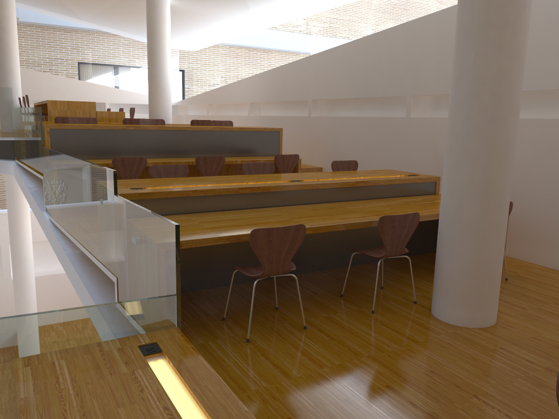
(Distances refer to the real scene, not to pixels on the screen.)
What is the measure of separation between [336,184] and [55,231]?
311cm

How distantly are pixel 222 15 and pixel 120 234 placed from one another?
7.27m

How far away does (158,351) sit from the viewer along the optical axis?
228 centimetres

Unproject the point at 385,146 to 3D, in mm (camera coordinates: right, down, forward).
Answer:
(1396, -829, 6366)

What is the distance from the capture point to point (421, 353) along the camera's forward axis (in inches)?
111

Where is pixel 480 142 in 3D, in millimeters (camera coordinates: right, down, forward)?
(1234, -414, 2969)

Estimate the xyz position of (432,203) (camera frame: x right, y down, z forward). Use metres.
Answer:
(1.39, -0.06, 4.38)

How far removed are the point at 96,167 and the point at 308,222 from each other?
166 centimetres

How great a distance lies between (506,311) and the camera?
3.47 m

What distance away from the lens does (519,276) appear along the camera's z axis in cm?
429

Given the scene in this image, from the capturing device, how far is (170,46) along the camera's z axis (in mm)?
8948

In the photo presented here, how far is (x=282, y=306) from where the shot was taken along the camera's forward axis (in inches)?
136

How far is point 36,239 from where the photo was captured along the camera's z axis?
12.2m

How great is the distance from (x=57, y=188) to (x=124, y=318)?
3.12m

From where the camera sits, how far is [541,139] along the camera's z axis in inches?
179

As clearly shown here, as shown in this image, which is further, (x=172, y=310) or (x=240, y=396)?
(x=172, y=310)

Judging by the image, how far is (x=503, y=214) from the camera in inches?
121

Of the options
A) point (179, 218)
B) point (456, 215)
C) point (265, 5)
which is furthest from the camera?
point (265, 5)

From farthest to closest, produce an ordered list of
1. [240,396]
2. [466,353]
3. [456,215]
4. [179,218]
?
1. [179,218]
2. [456,215]
3. [466,353]
4. [240,396]

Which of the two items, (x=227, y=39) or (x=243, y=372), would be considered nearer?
(x=243, y=372)

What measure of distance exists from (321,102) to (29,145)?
14.2 ft

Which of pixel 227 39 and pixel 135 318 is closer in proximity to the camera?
pixel 135 318

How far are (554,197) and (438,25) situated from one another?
2336mm
